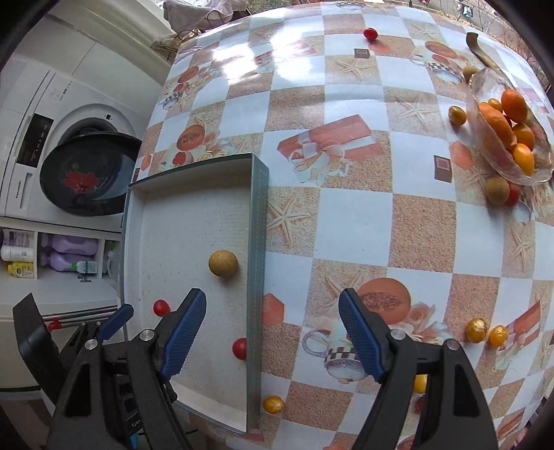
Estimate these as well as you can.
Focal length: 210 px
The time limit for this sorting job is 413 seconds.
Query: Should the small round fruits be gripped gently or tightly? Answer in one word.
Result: Gently
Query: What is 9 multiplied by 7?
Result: It is 63
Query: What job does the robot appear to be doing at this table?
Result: It seems to be moving small round fruits between the table and a container.
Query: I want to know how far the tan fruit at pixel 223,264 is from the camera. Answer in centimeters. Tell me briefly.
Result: Maybe 19.1 centimeters.
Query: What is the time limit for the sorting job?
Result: The time limit is 413 seconds.
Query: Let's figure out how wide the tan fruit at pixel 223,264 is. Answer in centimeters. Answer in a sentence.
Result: My estimate is 2.8 centimeters.
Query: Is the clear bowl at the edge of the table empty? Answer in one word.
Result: No
